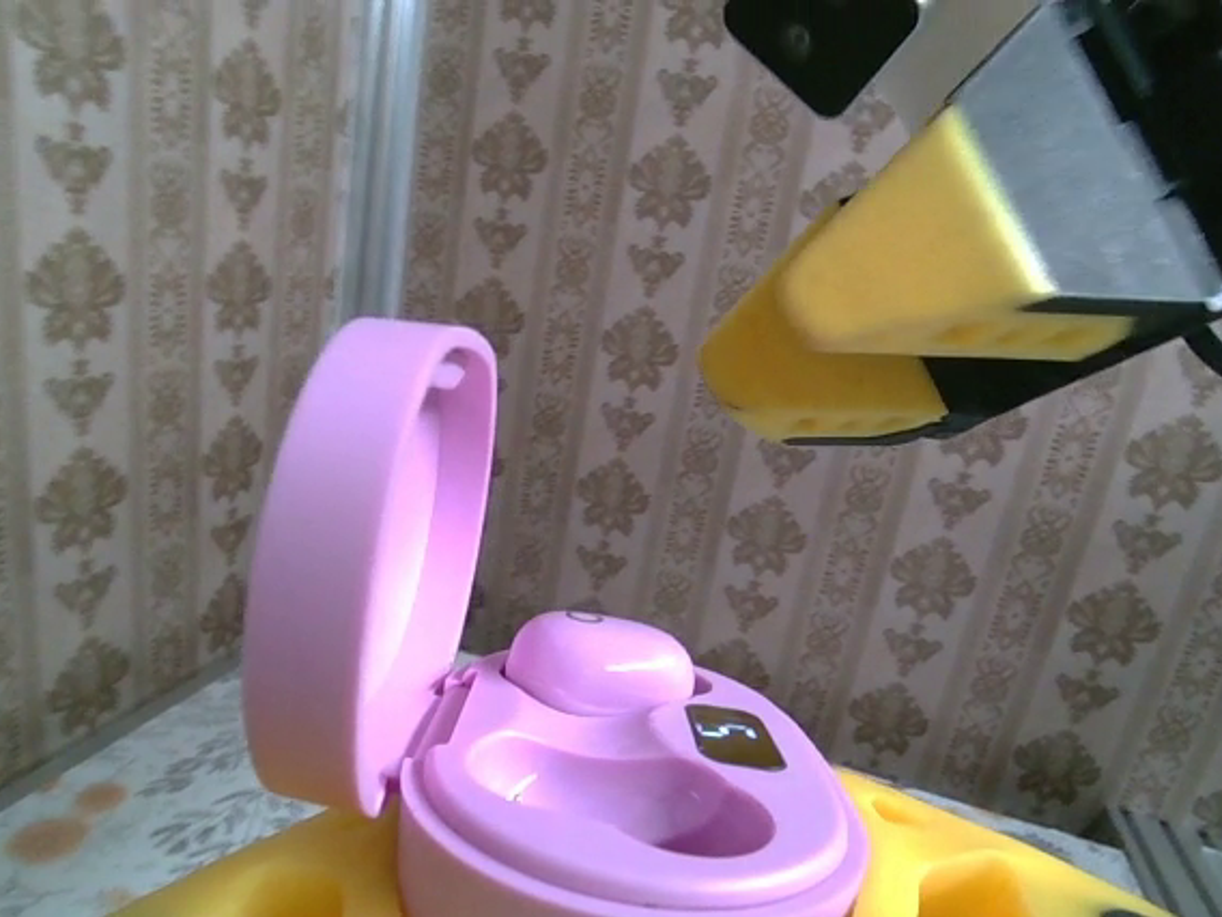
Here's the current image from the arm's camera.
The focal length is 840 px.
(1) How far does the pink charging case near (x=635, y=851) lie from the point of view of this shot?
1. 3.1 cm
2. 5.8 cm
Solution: 2
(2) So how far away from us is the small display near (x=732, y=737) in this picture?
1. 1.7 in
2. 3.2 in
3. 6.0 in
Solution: 2
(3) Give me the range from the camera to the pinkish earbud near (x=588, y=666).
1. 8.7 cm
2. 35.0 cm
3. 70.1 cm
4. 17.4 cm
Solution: 1
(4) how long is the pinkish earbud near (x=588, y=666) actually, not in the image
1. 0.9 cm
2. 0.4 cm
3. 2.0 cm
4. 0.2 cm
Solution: 3
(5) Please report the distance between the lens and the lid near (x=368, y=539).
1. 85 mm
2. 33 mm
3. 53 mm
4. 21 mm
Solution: 3
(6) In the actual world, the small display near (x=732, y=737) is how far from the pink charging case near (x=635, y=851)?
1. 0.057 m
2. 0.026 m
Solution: 2
